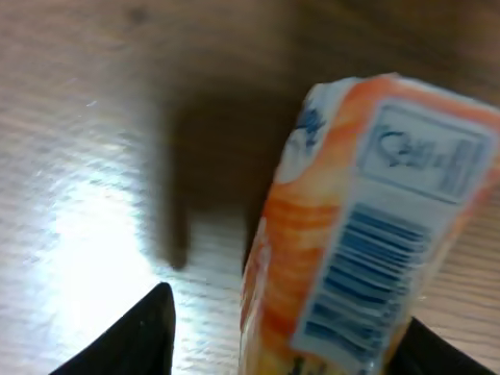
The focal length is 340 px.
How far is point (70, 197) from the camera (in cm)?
9.7
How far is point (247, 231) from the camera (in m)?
0.107
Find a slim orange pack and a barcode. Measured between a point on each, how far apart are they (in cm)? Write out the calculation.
Slim orange pack: at (403, 150), depth: about 5.2 cm
Barcode: at (382, 245), depth: about 5.4 cm
Gap in the image plane: about 1.5 cm
Depth gap = 5.4 - 5.2 = 0.2 cm
Total distance = sqrt(gap in the image plane^2 + depth gap^2) = sqrt(1.5^2 + 0.2^2) = 1.5 cm
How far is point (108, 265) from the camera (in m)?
0.104
